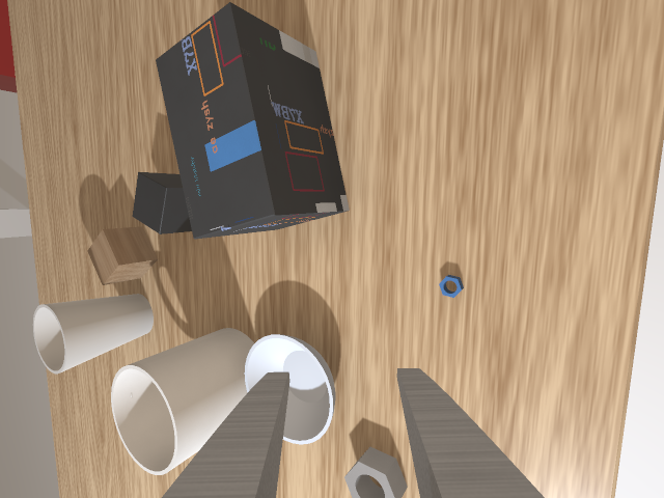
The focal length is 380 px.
Q: Does the gap between the lens and the mug at (189, 394) exceed 14cm? True or false?
A: true
Q: Which sits further from the lens, the nut at (446, 289) or the cup at (88, 328)?
A: The more distant is the cup.
Q: I want to know how far the bowl at (303, 384) is from the camera.
A: Approximately 32.5cm.
Q: what's the real distance the bowl at (303, 384) to the cup at (88, 328)
A: Roughly 22.7cm.
Q: Say whether the block at (161, 202) sits closer to the lens than the box at (249, 128) does. True or false?
A: false
Q: depth of the spot at (67, 437)
A: I'd estimate 61.0cm.
Q: camera to the spot at (256, 56) longer than camera to the spot at (11, 73)? True or false?
A: false
Q: distance from the block at (161, 202) to the box at (249, 128)?
A: roughly 16.3cm
